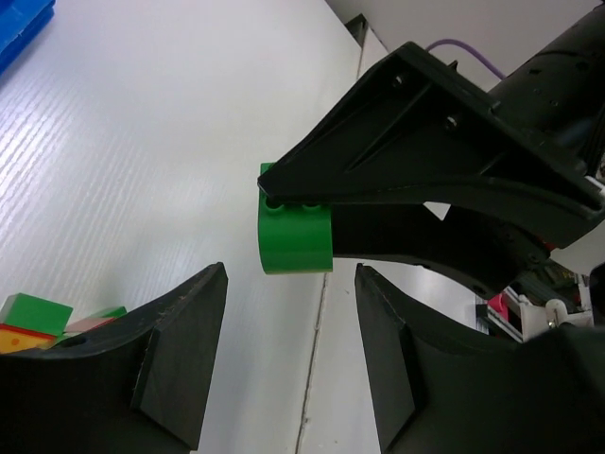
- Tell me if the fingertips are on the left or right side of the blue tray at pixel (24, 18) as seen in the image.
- right
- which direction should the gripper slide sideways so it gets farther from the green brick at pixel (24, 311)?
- right
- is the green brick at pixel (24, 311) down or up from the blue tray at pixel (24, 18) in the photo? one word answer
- down
